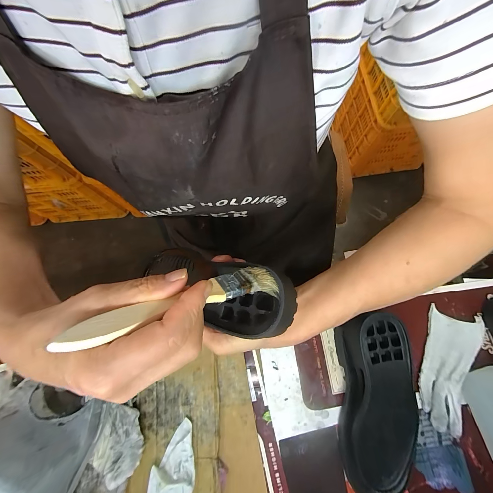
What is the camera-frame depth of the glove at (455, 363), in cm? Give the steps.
Edges: (479, 315), (450, 435)
Real size across the line of sight ≈ 18.4 cm
Apparent size = √((479 − 450)² + (435 − 315)²) = 123 px
Focal length ≈ 240 px
Depth = focal length × real size / apparent size = 240 × 18.4 / 123 = 35.9 cm
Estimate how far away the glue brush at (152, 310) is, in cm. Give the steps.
Edges: (45, 347), (278, 284)
Real size across the line of sight ≈ 16.5 cm
Apparent size = √((278 − 45)² + (347 − 284)²) = 241 px
Depth = focal length × real size / apparent size = 240 × 16.5 / 241 = 16.4 cm
